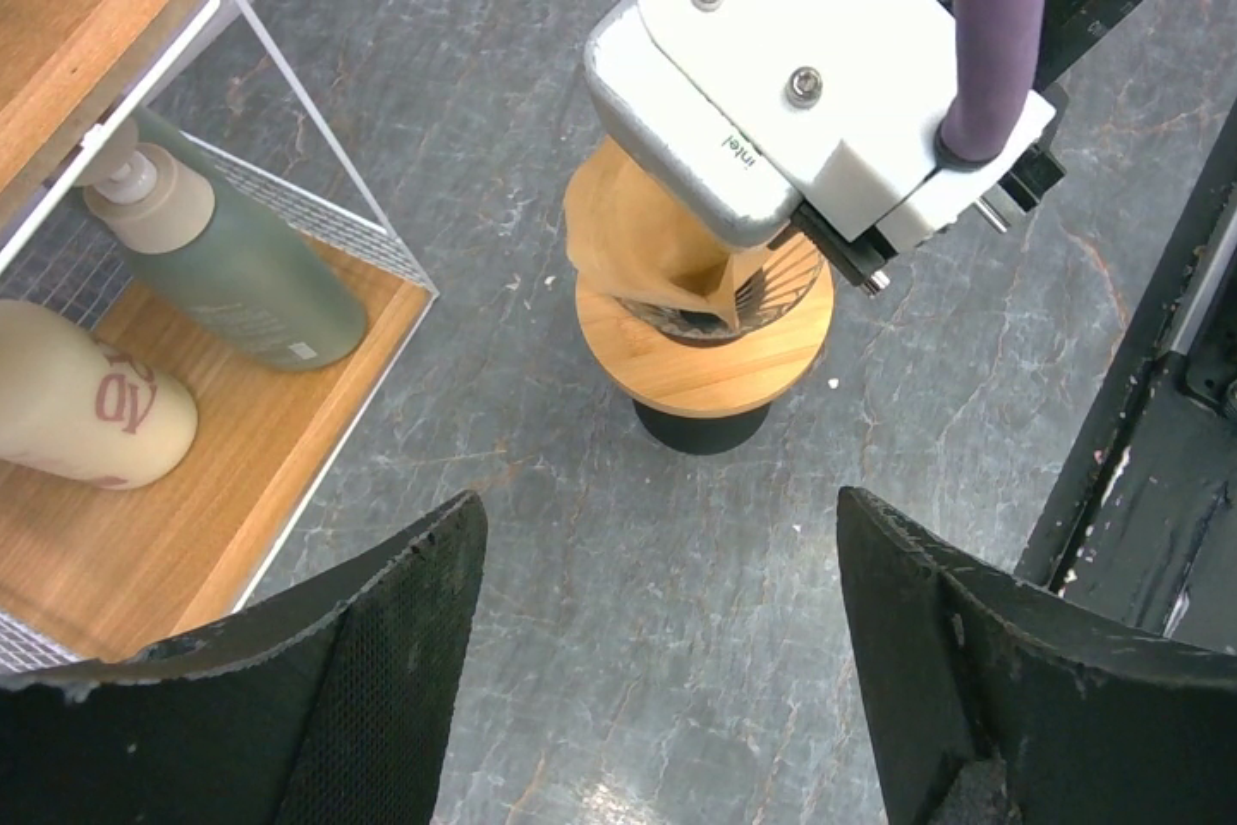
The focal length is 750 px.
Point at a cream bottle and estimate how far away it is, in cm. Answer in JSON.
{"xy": [45, 399], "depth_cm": 35.9}
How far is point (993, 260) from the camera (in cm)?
51.1
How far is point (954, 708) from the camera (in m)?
0.089
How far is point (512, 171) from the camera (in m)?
0.539
